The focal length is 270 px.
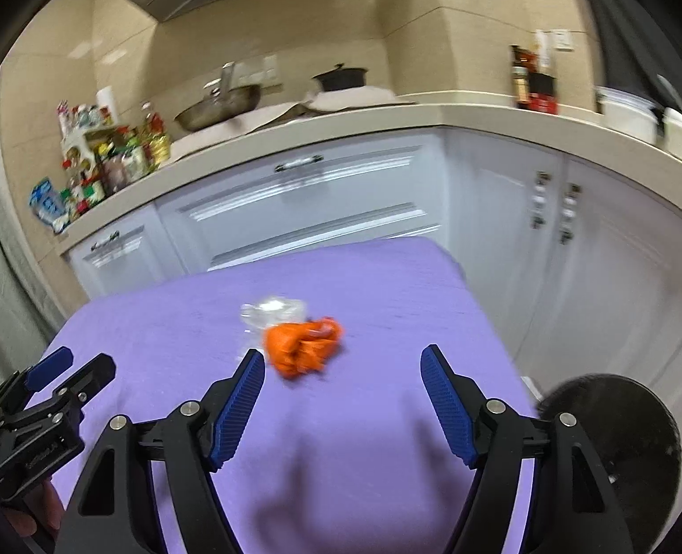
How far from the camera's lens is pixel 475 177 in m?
0.607

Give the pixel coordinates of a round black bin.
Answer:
(612, 446)

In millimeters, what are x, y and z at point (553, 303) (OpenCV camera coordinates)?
(457, 53, 454)

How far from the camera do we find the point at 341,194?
2.281ft

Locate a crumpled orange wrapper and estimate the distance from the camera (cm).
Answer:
(303, 346), 19.7 cm

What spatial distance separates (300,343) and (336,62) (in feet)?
4.034

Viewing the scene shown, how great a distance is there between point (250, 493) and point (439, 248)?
332mm

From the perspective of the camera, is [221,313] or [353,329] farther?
[221,313]

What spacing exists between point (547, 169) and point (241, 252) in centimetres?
75.4

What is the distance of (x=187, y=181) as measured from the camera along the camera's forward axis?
560 millimetres

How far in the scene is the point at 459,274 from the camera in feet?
0.939

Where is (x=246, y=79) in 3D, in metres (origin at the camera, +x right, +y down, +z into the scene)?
(-0.378, -0.791, 0.828)

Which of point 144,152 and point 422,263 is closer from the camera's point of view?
point 422,263

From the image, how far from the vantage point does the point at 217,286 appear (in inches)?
13.86

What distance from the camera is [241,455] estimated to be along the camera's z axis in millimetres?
155

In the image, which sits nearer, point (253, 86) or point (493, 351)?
point (493, 351)

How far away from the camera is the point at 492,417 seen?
0.065m

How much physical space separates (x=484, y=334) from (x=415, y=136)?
620 millimetres

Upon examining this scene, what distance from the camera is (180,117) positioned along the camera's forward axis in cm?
66.3
